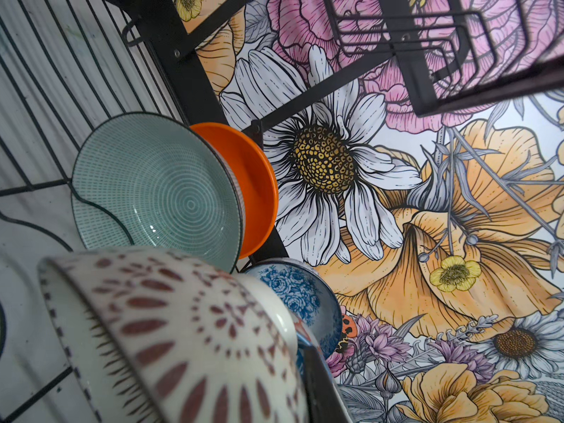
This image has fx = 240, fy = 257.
The vector from the spot at pixel [177, 143] to the blue floral bowl at [296, 293] has a length of 0.193 m.
The photo places the blue floral bowl at [296, 293] at a depth of 0.268 m.
Seen from the camera, the spot at pixel [126, 316] lies at a depth of 0.046 m.
Out of the spot at pixel [327, 112] and the spot at pixel [185, 141], the one further from the camera is the spot at pixel [327, 112].
